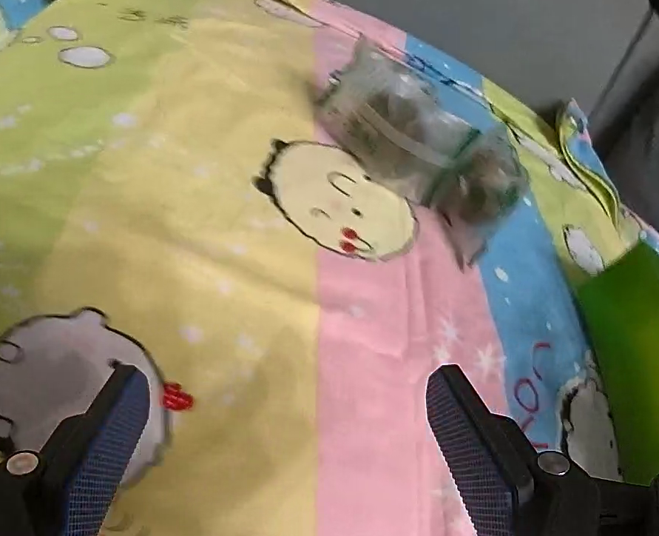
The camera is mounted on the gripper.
Input: Quick one: how much further out is the spot at pixel [280, 115] than the spot at pixel [154, 152], in millimeters? Digits only.
Output: 74
Input: What distance is the spot at pixel [396, 391] from the camera at, in millimeters? Digits only.
Output: 210
Input: What distance is there between the spot at pixel [280, 115] and the spot at pixel [154, 152], in millimeters? Digits only.
Output: 105
Input: Quick one: how much further out is the spot at pixel [512, 113] than the spot at pixel [477, 186], in millimeters? Digits only.
Output: 269
Input: Need depth of the spot at pixel [413, 159] from the camera. Report lengths in millimeters. Digits only.
Output: 284
